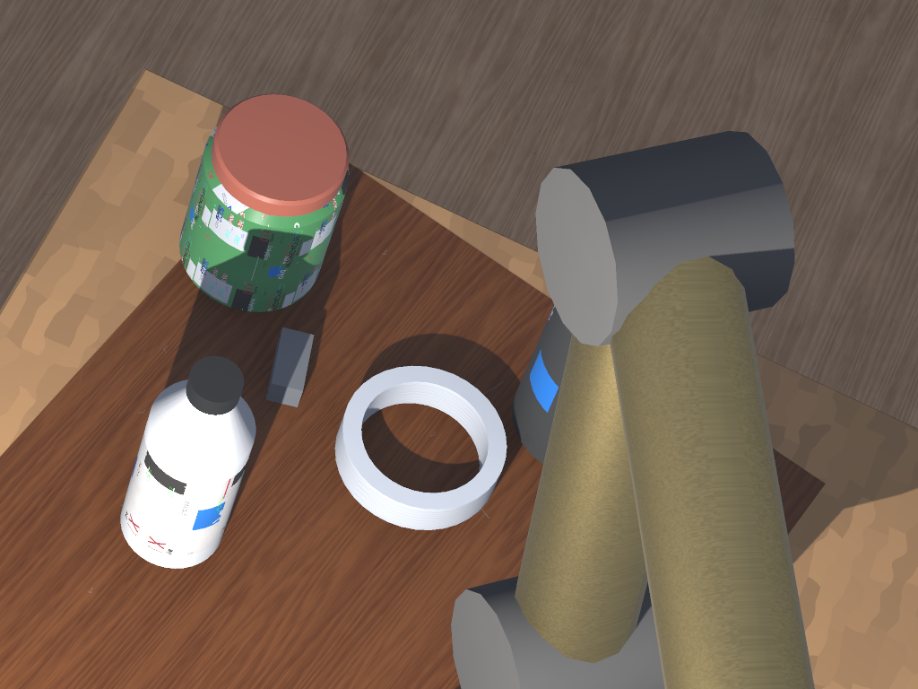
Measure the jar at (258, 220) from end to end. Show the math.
True size ≈ 13.4 cm
Edge pixels: (230, 306), (299, 98)
Size in the image = √((299 − 230)² + (306 − 98)²) = 219 px
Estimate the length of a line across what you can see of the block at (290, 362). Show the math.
True size ≈ 4.5 cm
Edge pixels: (282, 403), (297, 331)
Size in the image = √((297 − 282)² + (403 − 331)²) = 74 px
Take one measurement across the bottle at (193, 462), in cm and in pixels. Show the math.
True size ≈ 5.9 cm
Edge pixels: (140, 446), (242, 477)
Size in the image = √((242 − 140)² + (477 − 446)²) = 107 px
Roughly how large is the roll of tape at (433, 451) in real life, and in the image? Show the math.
True size ≈ 9.7 cm
Edge pixels: (341, 421), (499, 474)
Size in the image = √((499 − 341)² + (474 − 421)²) = 167 px
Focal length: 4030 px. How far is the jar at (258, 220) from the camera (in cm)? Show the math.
Distance from the camera = focal length × true size ÷ size in the image = 4030 × 13.4 ÷ 219 = 246.6 cm
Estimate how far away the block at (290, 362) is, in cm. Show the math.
Distance from the camera = focal length × true size ÷ size in the image = 4030 × 4.5 ÷ 74 = 245.1 cm
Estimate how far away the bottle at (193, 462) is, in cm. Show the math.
Distance from the camera = focal length × true size ÷ size in the image = 4030 × 5.9 ÷ 107 = 222.2 cm
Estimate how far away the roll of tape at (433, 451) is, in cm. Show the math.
Distance from the camera = focal length × true size ÷ size in the image = 4030 × 9.7 ÷ 167 = 234.1 cm
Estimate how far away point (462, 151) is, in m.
3.561
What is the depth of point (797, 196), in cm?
361.4
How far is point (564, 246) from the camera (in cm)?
187.9
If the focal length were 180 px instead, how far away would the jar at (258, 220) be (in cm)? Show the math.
Distance from the camera = focal length × true size ÷ size in the image = 180 × 13.4 ÷ 219 = 11.0 cm
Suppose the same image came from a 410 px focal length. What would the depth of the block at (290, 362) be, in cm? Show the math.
Distance from the camera = focal length × true size ÷ size in the image = 410 × 4.5 ÷ 74 = 24.9 cm
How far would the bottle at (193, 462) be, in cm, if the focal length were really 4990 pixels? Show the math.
Distance from the camera = focal length × true size ÷ size in the image = 4990 × 5.9 ÷ 107 = 275.1 cm
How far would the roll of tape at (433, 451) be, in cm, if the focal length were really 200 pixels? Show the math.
Distance from the camera = focal length × true size ÷ size in the image = 200 × 9.7 ÷ 167 = 11.6 cm
